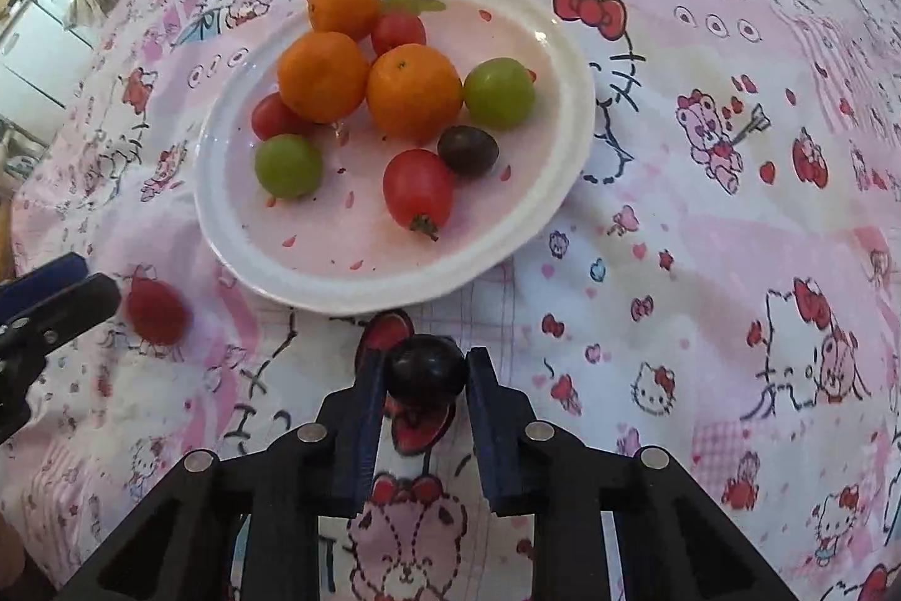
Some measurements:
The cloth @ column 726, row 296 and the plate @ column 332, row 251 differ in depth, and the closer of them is the cloth.
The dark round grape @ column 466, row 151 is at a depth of 0.15 m.
